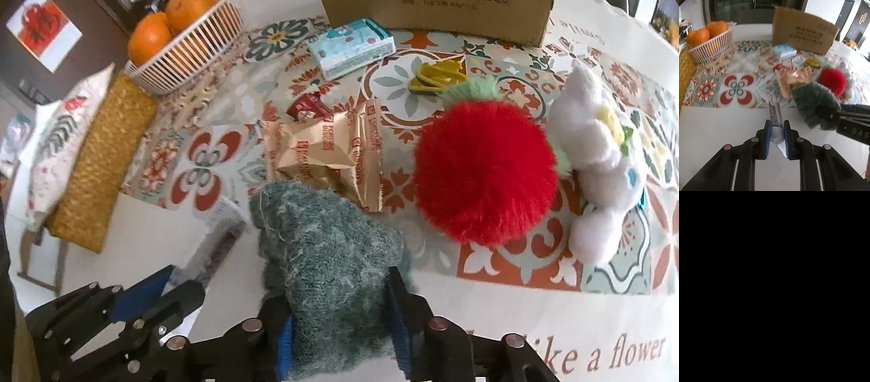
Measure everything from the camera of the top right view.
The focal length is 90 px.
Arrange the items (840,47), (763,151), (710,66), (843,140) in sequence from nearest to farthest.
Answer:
1. (763,151)
2. (843,140)
3. (710,66)
4. (840,47)

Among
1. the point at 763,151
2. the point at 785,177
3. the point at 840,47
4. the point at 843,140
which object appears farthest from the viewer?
the point at 840,47

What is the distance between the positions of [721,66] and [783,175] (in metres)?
0.321

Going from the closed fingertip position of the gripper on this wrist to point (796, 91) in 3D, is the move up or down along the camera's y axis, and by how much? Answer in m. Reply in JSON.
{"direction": "up", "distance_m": 0.049}

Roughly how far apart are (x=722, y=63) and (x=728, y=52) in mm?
64

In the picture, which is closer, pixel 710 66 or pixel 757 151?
pixel 757 151

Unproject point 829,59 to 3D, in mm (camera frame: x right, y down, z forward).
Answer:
(237, -160, 319)

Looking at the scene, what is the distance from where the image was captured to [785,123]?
107mm

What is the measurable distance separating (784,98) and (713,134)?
0.576 feet

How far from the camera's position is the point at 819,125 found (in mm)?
175

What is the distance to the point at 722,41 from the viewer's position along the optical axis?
0.783ft

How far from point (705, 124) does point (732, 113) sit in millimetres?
72

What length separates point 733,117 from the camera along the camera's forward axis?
16.7cm

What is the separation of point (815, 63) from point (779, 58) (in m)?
0.111

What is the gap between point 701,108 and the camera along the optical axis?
6.50 inches

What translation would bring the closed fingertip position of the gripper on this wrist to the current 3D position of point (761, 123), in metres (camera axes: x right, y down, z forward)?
(-0.029, 0.013, 0.039)

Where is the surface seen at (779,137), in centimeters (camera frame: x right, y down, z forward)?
(0.6, 5.2, 10.3)

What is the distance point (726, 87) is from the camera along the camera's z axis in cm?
20.0

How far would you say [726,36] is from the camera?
0.243 metres

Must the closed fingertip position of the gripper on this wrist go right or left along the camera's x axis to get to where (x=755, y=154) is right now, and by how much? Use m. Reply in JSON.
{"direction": "left", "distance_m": 0.019}

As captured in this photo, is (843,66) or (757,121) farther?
(843,66)

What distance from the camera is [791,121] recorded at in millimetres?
176

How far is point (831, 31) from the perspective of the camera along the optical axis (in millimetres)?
212

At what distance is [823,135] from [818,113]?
2.91 inches

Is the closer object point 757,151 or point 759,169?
point 757,151

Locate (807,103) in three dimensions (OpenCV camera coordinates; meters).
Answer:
(0.056, 0.013, 0.148)

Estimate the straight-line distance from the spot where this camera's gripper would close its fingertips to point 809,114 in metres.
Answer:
0.062
